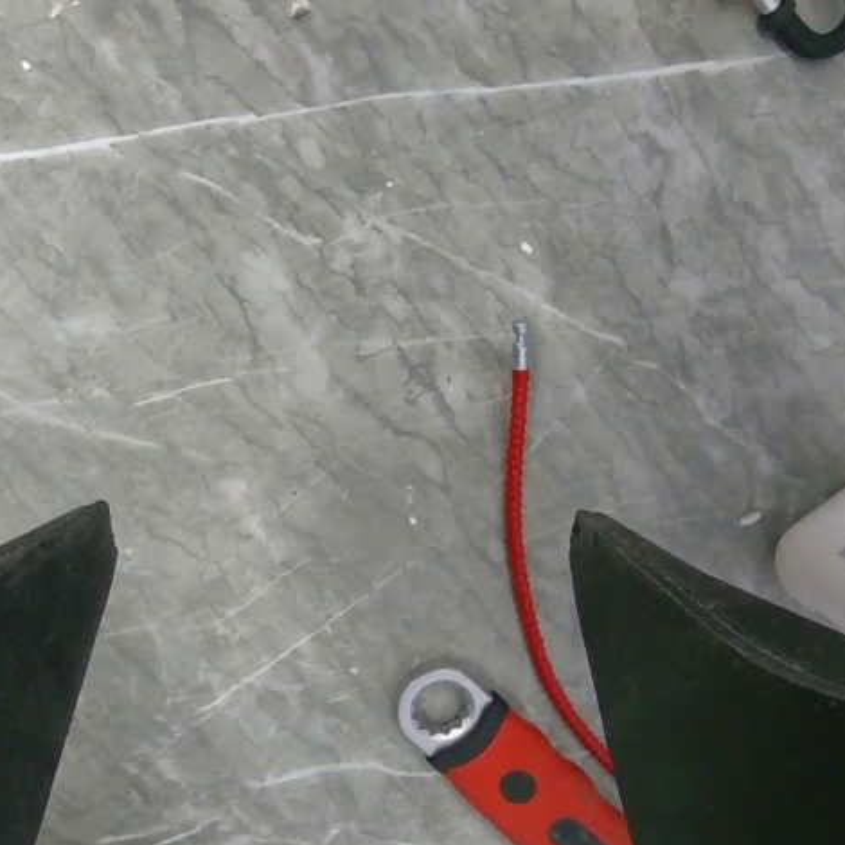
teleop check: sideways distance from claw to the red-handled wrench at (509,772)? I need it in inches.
Right: 2.2 inches.

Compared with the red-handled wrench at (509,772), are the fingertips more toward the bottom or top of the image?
Top.

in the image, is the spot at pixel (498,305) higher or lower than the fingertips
Higher.

